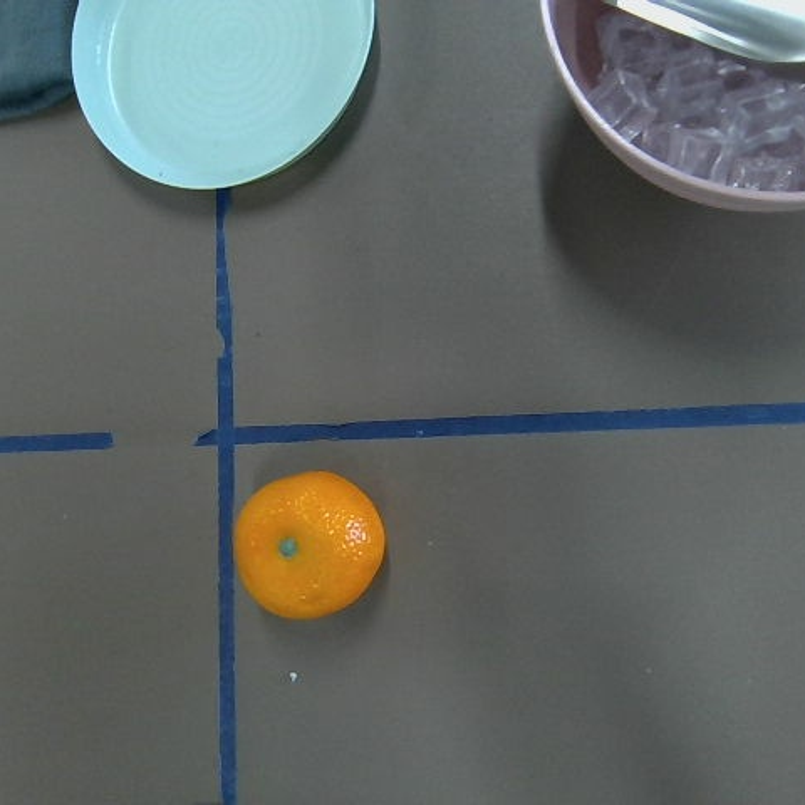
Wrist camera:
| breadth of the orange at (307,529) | 7.4 cm |
